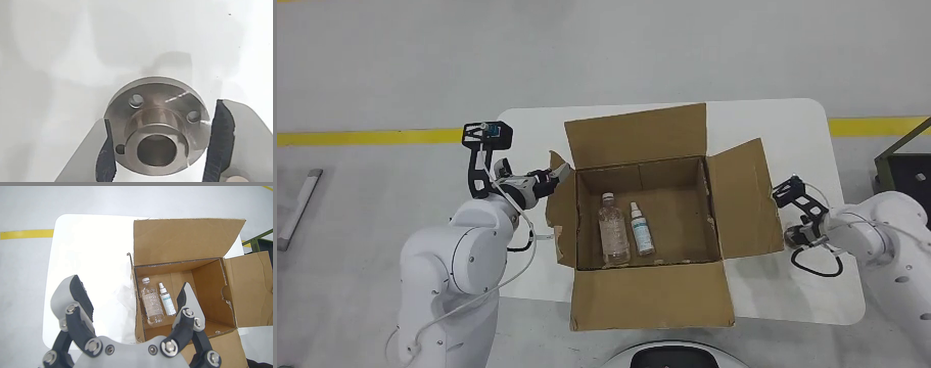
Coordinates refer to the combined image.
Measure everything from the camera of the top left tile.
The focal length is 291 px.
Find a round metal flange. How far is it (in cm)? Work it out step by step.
Position in the image: (157, 121)
Edges: (145, 78), (173, 173)
Apparent span = sqrt((173 - 145)**2 + (173 - 78)**2) = 99 px
Actual span ~ 4.6 cm
Depth = focal length * actual span / apparent span = 291 * 4.6 / 99 = 13.5 cm
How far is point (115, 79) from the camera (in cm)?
13.8
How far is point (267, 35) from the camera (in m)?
0.128
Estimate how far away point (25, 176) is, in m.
0.167
